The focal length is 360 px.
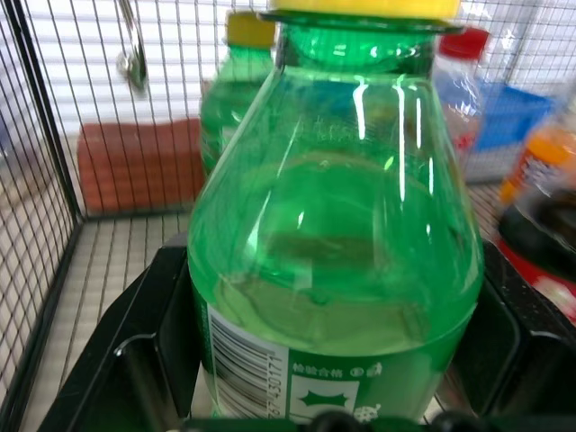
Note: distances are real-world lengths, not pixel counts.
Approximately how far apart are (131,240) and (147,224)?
2.0cm

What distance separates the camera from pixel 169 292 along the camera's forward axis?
0.218ft

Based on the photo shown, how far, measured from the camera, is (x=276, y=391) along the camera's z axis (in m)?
0.06

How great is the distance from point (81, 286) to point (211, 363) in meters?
0.22

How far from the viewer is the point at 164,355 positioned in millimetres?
62

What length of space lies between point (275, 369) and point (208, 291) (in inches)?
0.70

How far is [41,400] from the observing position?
0.18 meters

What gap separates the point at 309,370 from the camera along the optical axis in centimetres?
5.9

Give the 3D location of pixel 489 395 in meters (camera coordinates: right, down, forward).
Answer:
(0.039, 0.034, 0.067)

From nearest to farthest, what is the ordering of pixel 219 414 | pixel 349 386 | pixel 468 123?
1. pixel 349 386
2. pixel 219 414
3. pixel 468 123

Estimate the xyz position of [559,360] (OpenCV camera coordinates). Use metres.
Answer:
(0.045, 0.024, 0.058)

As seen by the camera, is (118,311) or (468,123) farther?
(468,123)

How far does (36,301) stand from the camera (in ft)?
0.76

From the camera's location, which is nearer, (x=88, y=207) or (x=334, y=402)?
(x=334, y=402)

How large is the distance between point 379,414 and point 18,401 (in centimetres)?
20.4

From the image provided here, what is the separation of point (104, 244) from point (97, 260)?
0.056 feet

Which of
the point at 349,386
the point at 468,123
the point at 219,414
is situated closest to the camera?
the point at 349,386

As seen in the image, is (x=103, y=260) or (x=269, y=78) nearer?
(x=269, y=78)

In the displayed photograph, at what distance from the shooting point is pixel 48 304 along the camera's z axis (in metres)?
0.23

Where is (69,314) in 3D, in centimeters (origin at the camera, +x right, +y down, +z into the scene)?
(-14.2, 6.3, 22.8)

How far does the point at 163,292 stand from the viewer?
0.07 metres

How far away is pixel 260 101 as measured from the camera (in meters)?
0.07
